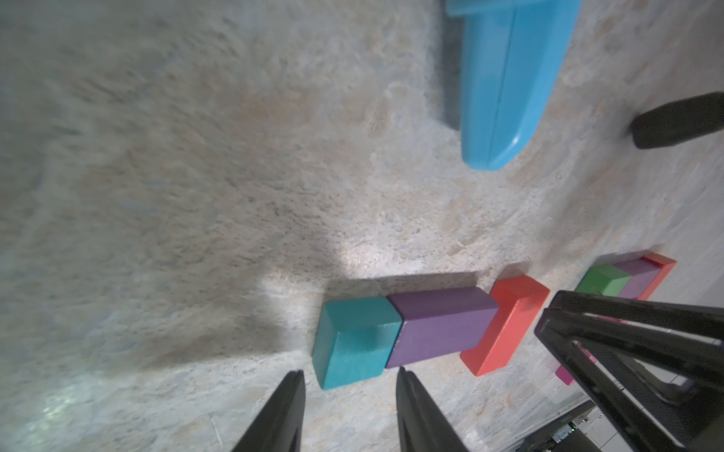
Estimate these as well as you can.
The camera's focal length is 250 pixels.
Operator: What move in the plane perpendicular to the gripper's axis makes the tool tip face the red block at x=519, y=294 head-on? Use a full sentence.
Robot: To aim the arm at the red block at x=519, y=294, jog it 3.4 inches right and 0.1 inches up.
Operator: Side of the purple block at x=446, y=317 with respect to the end effector: left or right? Use a full sentence.
Robot: To reach the purple block at x=446, y=317, the hand has to go right.
Operator: do i go right to grab the green square at x=604, y=280? Return a boolean.
Robot: True
Operator: I want to point straight at the teal block at x=360, y=324. In my camera view, up or down? Use a full sentence.
Robot: Pointing the TCP at the teal block at x=360, y=324 means moving it in the image up.
